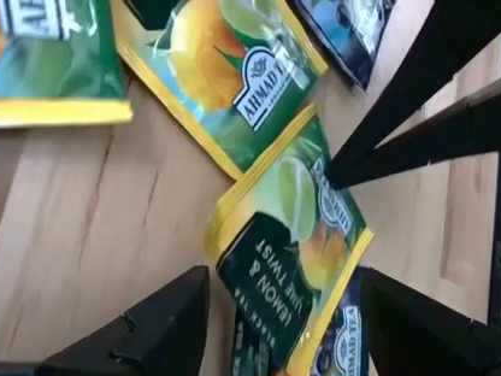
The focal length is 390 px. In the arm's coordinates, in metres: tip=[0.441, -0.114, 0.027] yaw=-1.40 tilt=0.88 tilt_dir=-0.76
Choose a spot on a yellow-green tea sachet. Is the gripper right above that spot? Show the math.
Yellow-green tea sachet: pixel (287, 234)
Spot straight below the gripper: (265, 288)
Gap right in the picture ≈ 0.009 m
Gap up in the picture ≈ 0.017 m
Picture right, in the arm's axes = (cos(yaw), sin(yaw)) = (cos(-1.40), sin(-1.40)) = (0.170, -0.985)
Picture up, in the arm's axes = (-sin(yaw), cos(yaw)) = (0.985, 0.170)
Move = gap right × picture right + gap up × picture up = 0.009 × (0.170, -0.985) + 0.017 × (0.985, 0.170) = (0.018, -0.006) m
Target = tip + move = (0.441, -0.114) + (0.018, -0.006) = (0.459, -0.120) m
Distance to move = √(0.018² + (-0.006)²) = 0.019 m
Lined up (within 0.02 m)? 0.019 < 0.02, so yes
